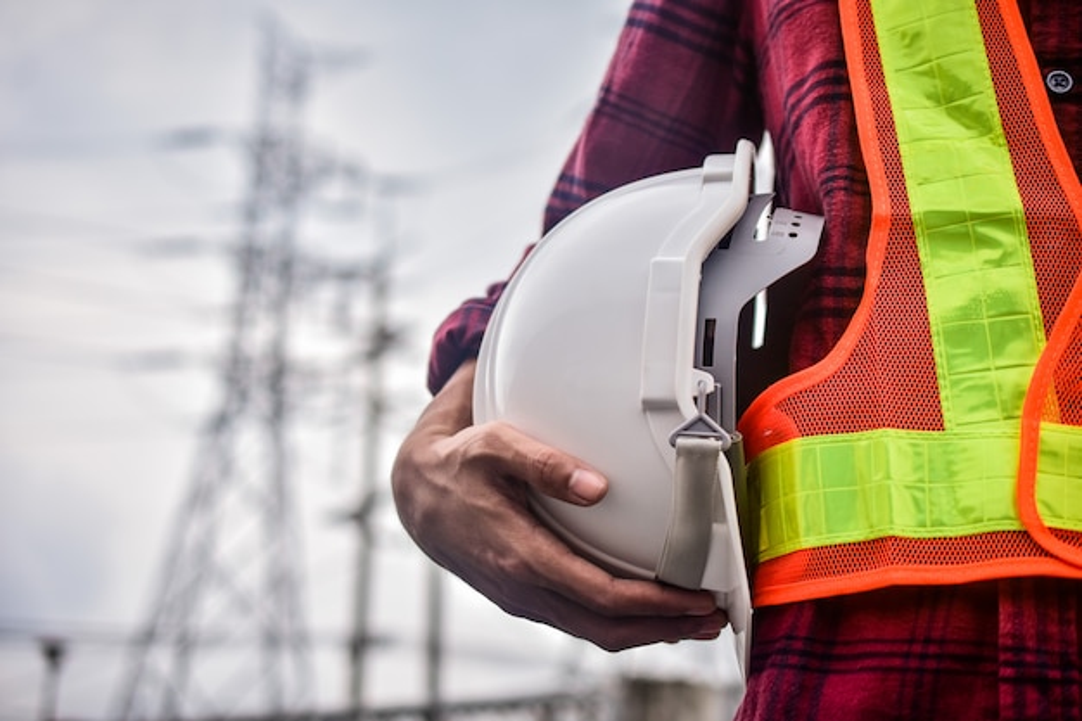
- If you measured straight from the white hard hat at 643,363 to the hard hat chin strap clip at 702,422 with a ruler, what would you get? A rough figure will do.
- 0.05 m
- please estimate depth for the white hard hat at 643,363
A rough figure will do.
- 0.98 m
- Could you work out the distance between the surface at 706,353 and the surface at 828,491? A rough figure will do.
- 0.11 m
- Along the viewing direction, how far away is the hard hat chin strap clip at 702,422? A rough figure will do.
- 0.96 m
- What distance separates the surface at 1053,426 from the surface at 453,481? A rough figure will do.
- 0.36 m
